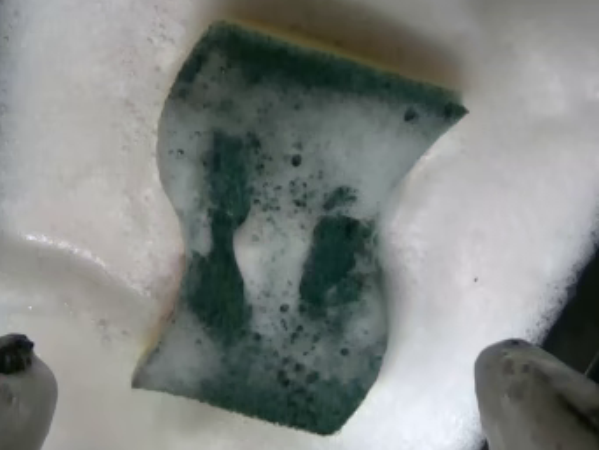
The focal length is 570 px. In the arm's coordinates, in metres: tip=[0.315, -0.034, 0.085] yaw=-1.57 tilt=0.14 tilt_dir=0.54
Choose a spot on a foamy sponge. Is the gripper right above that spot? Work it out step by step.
Foamy sponge: pixel (296, 130)
Going straight down, the gripper lands at: (277, 218)
Error right in the image: about 0.004 m
Error up in the image: about 0.025 m
Image right, in the arm's axes = (cos(yaw), sin(yaw)) = (cos(-1.57), sin(-1.57)) = (0.001, -1.000)
Image up, in the arm's axes = (-sin(yaw), cos(yaw)) = (1.000, 0.001)
Move = error right * image right + error up * image up = 0.004 * (0.001, -1.000) + 0.025 * (1.000, 0.001) = (0.025, -0.004) m
Target = tip + move = (0.315, -0.034) + (0.025, -0.004) = (0.340, -0.038) m
Length of the move = sqrt(0.025^2 + (-0.004)^2) = 0.025 m
Lined up (within 0.02 m)? 0.025 >= 0.02, so no
